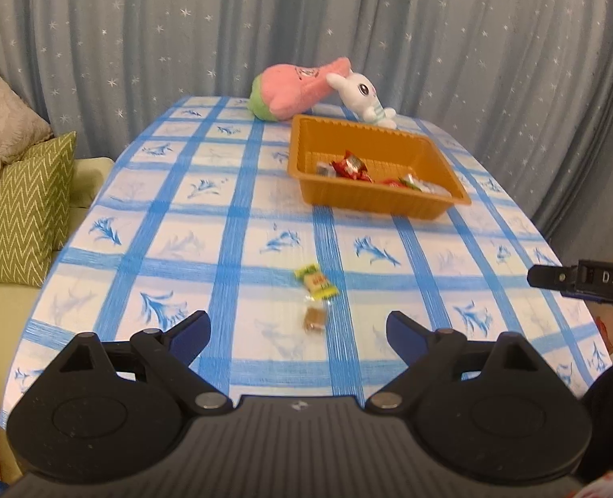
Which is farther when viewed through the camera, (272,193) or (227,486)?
(272,193)

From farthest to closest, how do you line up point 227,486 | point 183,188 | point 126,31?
point 126,31
point 183,188
point 227,486

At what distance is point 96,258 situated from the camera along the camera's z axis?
0.294m

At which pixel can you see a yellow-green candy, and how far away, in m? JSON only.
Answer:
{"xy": [316, 282], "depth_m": 0.314}

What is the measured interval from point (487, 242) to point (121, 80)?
1040 mm

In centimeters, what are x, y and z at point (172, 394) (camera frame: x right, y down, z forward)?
(-3.3, 3.6, 6.2)

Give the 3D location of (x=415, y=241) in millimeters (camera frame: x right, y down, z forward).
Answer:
(153, -10, 402)

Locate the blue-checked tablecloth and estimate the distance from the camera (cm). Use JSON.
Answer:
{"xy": [243, 213], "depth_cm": 39.4}

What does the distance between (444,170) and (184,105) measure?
65.1 cm

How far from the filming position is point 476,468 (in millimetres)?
36

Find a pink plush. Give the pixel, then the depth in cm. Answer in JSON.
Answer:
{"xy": [295, 90], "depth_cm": 57.0}

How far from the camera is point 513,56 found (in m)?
0.714

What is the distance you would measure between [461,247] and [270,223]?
0.282 m

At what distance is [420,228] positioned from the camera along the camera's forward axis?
0.426 meters

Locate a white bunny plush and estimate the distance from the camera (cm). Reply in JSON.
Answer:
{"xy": [361, 94], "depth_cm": 57.1}

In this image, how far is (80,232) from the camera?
314 mm

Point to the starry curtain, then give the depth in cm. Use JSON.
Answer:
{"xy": [146, 40], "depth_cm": 63.1}

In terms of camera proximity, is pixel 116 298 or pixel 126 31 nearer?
pixel 116 298

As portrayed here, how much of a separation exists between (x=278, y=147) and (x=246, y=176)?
12.1cm

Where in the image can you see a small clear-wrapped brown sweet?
(315, 320)

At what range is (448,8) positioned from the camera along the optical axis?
24.53 inches

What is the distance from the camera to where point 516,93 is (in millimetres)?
835

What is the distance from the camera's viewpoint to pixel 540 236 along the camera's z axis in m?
0.467
